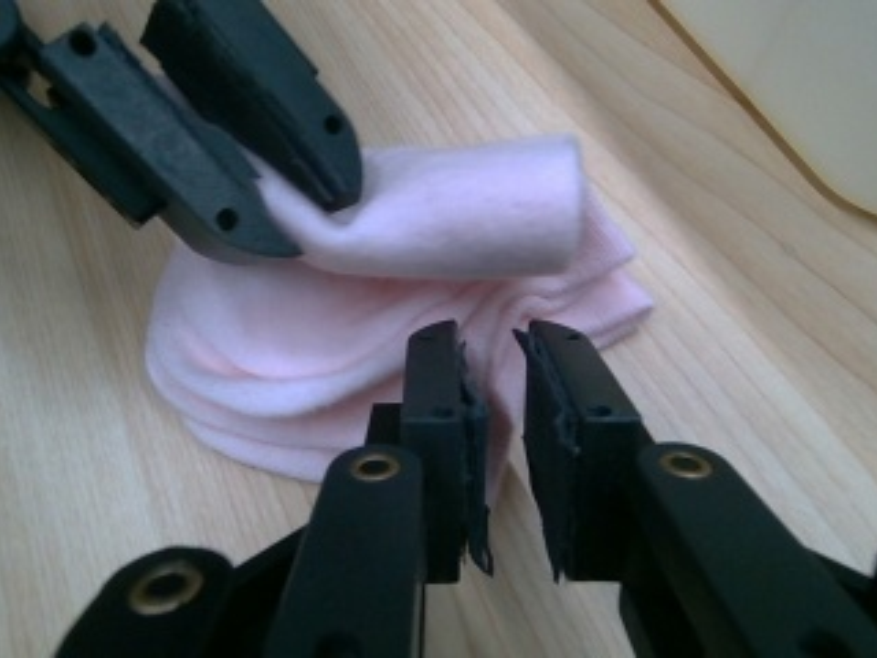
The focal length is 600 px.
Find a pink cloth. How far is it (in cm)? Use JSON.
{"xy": [478, 242], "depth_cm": 9.1}
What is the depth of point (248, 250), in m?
0.085
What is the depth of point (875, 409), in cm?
12.7
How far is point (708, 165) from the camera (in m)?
0.154
